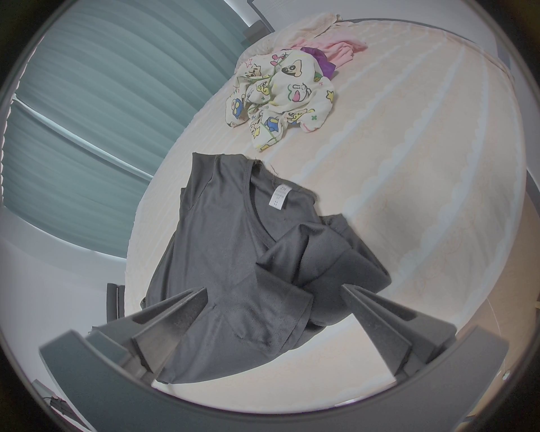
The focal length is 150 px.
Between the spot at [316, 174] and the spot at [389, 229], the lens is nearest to the spot at [389, 229].
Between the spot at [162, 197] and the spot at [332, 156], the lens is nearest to the spot at [332, 156].
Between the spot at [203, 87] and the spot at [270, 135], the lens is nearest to the spot at [270, 135].
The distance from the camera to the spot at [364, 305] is 2.4 inches.
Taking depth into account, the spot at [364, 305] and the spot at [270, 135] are 9.6 inches apart.
